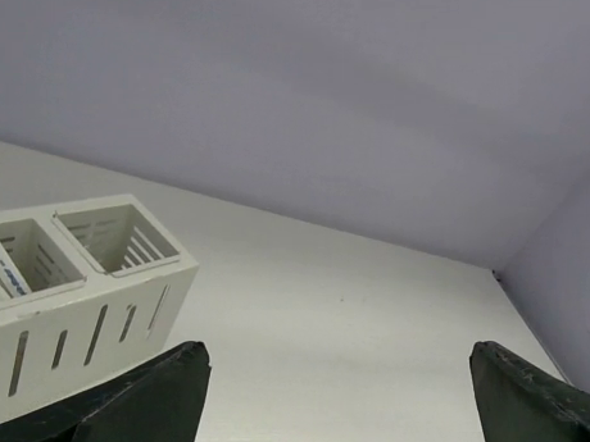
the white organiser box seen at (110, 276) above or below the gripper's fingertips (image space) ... above
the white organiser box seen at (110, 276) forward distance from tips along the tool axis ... 7.1 inches
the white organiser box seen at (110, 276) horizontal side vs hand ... left
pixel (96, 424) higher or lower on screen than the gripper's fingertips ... lower
